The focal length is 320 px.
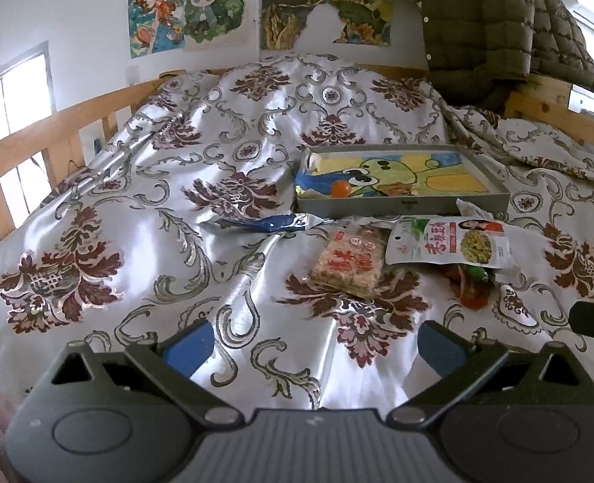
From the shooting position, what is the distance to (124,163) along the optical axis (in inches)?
20.04

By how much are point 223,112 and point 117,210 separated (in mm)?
473

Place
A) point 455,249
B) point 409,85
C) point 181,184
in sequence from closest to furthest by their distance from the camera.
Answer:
point 455,249
point 181,184
point 409,85

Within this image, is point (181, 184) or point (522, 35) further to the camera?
point (522, 35)

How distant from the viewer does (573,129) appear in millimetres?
496

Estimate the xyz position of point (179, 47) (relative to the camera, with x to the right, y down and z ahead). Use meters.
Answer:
(-0.491, -0.791, 1.067)

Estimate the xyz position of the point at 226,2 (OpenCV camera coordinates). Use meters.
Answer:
(-0.296, -0.948, 0.983)

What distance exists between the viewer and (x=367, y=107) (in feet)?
2.536

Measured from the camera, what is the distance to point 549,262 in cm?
33.6

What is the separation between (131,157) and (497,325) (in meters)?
0.628

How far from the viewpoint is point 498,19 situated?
604 mm

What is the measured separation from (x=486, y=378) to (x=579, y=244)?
50.2cm

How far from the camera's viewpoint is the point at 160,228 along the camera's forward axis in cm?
36.1

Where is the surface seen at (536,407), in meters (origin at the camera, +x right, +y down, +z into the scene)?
(0.052, 0.036, 0.048)

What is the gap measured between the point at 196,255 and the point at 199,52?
110.8 cm

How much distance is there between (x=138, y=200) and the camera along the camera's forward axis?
39.6cm

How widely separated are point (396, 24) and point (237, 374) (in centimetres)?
137.5

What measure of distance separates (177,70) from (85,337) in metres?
1.184

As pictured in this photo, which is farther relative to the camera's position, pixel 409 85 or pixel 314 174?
pixel 409 85

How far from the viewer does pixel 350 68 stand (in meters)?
0.861

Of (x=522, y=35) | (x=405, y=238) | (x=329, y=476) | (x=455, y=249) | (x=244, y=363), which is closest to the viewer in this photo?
(x=329, y=476)

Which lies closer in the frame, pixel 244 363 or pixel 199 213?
pixel 244 363

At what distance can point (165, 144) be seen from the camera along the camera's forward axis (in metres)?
0.614
